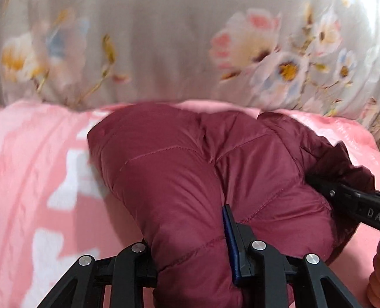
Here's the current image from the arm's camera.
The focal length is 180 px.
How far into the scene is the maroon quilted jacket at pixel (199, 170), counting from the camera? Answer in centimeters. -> It's about 13.0 centimeters away.
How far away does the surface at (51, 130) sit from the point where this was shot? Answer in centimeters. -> Looks like 27.1 centimeters.
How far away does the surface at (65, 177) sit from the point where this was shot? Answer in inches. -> Close to 8.4 inches.
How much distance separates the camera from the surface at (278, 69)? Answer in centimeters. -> The camera is 43.8 centimeters from the surface at (278, 69).
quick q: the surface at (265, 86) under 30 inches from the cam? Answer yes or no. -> Yes
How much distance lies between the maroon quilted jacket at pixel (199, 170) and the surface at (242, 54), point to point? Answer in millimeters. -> About 381 millimeters.
